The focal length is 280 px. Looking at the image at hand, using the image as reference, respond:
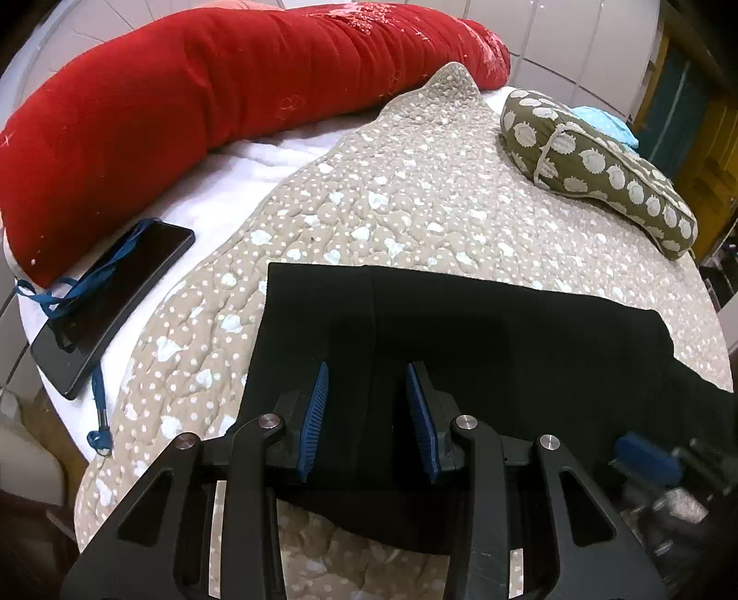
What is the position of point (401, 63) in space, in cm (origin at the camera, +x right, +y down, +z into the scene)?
(5.3, -33.9, 29.8)

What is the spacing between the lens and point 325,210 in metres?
0.20

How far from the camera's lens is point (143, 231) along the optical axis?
0.18 metres

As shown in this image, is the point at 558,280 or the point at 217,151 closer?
the point at 558,280

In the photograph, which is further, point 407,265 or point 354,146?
point 354,146

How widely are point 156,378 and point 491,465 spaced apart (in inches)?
5.79

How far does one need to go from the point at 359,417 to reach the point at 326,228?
13.2 centimetres

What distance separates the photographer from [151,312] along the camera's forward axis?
0.15m

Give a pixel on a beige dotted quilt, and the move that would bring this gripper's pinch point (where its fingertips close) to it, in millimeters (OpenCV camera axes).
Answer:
[406,184], offset (39, -142, 112)

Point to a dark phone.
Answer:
(110, 304)

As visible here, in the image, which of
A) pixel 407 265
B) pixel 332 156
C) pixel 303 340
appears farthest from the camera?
pixel 332 156

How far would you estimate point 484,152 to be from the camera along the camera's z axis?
0.34m

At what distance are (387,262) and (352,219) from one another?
45 mm

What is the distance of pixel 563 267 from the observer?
0.21 metres

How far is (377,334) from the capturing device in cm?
13.5

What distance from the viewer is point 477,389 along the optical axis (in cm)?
12.6

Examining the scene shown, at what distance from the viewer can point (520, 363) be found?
13.5 cm

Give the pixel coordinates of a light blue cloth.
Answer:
(604,123)

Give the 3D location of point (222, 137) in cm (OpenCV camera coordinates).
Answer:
(-14.3, -16.5, 22.5)

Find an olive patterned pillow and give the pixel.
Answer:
(599, 166)

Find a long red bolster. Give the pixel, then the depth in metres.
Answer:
(184, 93), 0.147 metres

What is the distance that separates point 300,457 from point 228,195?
23.6cm
